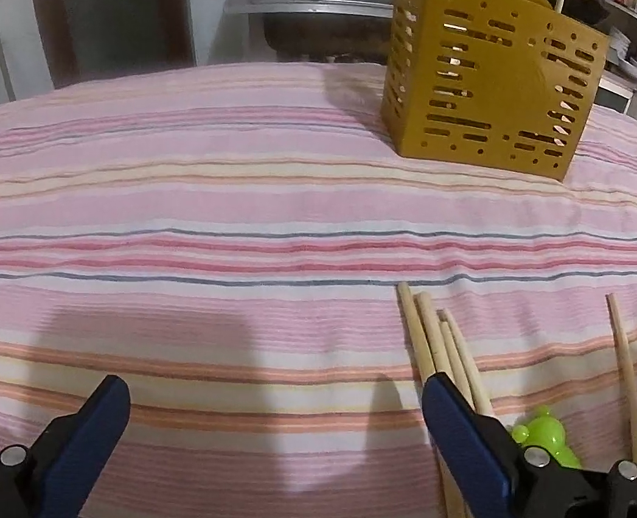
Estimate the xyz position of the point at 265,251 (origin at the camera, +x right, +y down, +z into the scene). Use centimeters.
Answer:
(-2.5, -0.4, 17.5)

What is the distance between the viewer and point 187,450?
0.11m

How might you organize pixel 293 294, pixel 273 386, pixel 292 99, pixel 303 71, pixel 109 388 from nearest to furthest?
pixel 109 388, pixel 273 386, pixel 293 294, pixel 292 99, pixel 303 71

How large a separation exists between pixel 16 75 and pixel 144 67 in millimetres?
636

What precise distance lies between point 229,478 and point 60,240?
0.500 feet

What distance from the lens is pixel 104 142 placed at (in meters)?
0.24

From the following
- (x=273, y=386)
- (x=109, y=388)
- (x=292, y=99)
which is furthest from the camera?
(x=292, y=99)

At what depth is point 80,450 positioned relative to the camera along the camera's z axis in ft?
0.22

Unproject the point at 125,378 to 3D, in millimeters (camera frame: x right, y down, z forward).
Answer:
(-73, 46, 124)

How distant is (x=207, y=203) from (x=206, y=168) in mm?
34

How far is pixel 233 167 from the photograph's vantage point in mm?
219

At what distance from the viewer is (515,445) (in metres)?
0.07

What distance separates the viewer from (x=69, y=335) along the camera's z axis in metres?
0.13

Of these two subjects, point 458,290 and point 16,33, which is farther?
point 16,33

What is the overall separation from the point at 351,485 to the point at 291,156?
188 mm

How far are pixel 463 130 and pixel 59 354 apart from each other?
26.8cm

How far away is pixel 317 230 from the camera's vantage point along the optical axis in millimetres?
188

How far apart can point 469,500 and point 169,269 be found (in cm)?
14.9

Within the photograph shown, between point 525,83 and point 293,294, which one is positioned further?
point 525,83

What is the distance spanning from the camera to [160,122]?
25.9cm

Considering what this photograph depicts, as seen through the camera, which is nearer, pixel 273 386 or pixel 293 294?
pixel 273 386

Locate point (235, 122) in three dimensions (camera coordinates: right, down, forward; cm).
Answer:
(-5.9, -10.1, 26.0)

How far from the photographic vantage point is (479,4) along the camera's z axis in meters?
0.17
